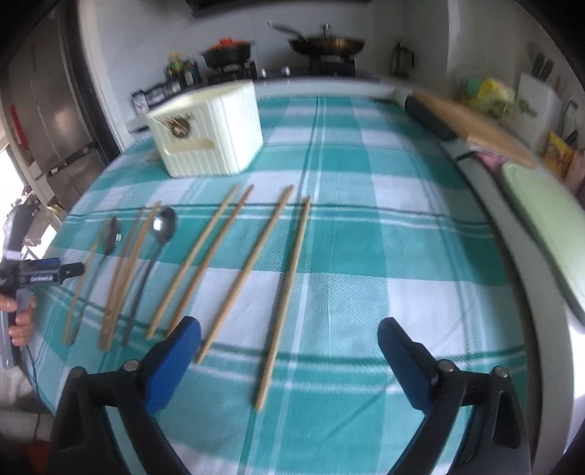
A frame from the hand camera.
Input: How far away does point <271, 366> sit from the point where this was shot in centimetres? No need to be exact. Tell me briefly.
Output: Maybe 16 centimetres.
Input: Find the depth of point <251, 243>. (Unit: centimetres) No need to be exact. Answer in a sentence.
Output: It's about 24 centimetres away.
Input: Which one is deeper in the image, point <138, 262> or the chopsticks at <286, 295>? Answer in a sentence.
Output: My answer is point <138, 262>.
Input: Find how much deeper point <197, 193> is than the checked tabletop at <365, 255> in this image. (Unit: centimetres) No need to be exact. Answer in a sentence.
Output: The gap is 10 centimetres.
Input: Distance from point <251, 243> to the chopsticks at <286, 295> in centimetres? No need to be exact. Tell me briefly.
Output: Looks like 7 centimetres.
